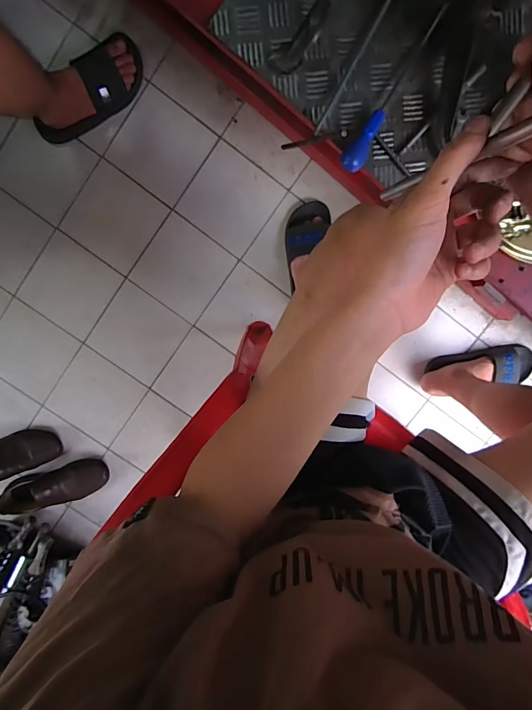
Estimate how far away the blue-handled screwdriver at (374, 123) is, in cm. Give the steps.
Edge pixels: (447, 2), (345, 171)
Actual size across the line of sight ≈ 29.6 cm
Size in pixels = √((447 - 345)² + (171 - 2)²) = 197 px
Focal length ≈ 390 px
Distance from the camera = focal length × actual size / size in pixels = 390 × 29.6 / 197 = 58.6 cm
